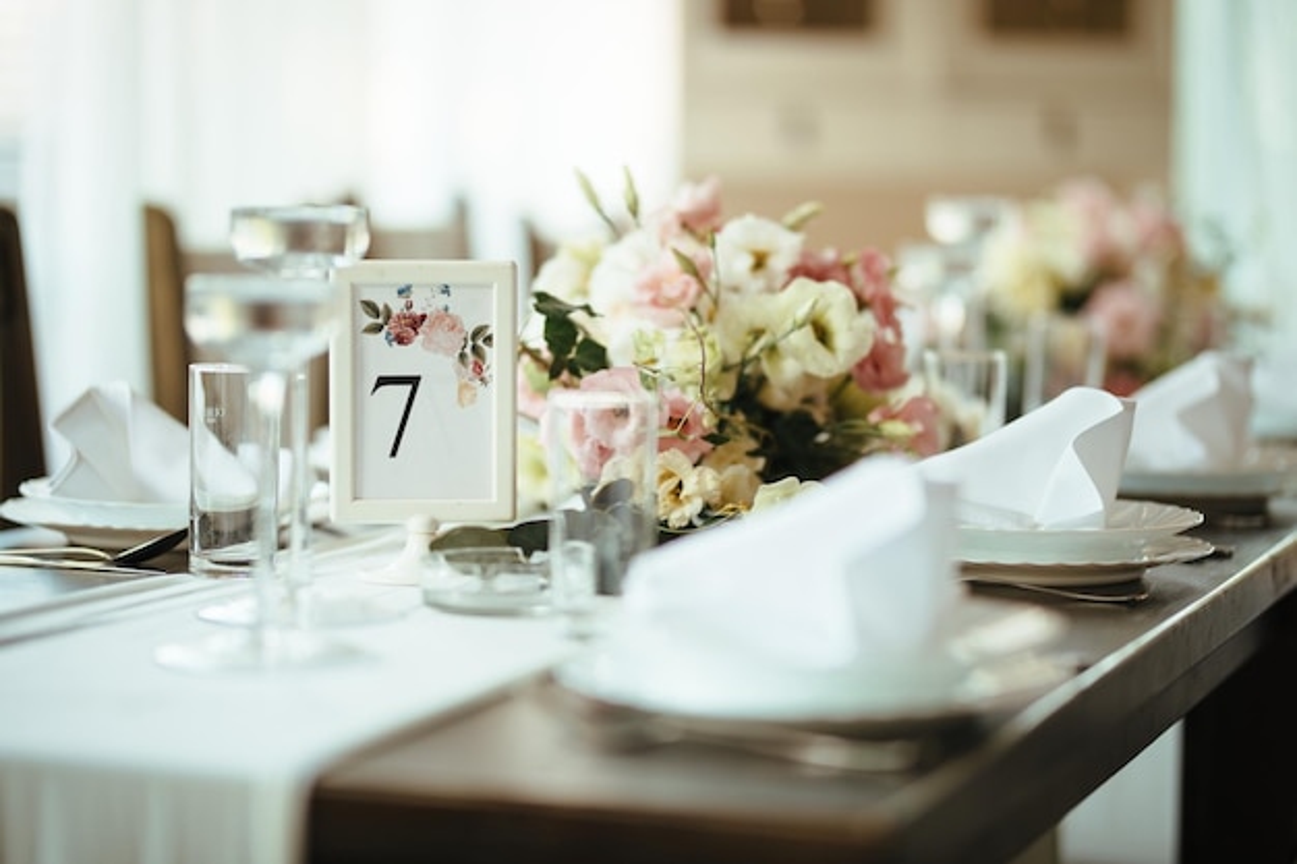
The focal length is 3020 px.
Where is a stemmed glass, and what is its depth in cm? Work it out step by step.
Position in the image: (301, 260)
Edges: (297, 206), (305, 624)
Apparent size = √((305 − 297)² + (624 − 206)²) = 418 px
Actual size ≈ 25.1 cm
Distance from the camera = focal length × actual size / apparent size = 3020 × 25.1 / 418 = 181.3 cm
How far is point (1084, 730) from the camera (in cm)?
167.1
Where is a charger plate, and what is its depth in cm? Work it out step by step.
Position in the image: (833, 697)
Edges: (564, 688), (1070, 668)
Apparent size = √((1070 − 564)² + (688 − 668)²) = 506 px
Actual size ≈ 26.2 cm
Distance from the camera = focal length × actual size / apparent size = 3020 × 26.2 / 506 = 156.4 cm
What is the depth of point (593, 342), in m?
2.199
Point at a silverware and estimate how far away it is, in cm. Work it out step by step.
Position in the image: (759, 742)
Edges: (585, 726), (925, 755)
Apparent size = √((925 − 585)² + (755 − 726)²) = 341 px
Actual size ≈ 17.2 cm
Distance from the camera = focal length × actual size / apparent size = 3020 × 17.2 / 341 = 152.3 cm
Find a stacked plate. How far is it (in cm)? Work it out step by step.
Position in the image: (1086, 548)
Edges: (960, 560), (1208, 543)
Apparent size = √((1208 − 960)² + (560 − 543)²) = 249 px
Actual size ≈ 16.9 cm
Distance from the camera = focal length × actual size / apparent size = 3020 × 16.9 / 249 = 205.0 cm
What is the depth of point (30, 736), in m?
1.569
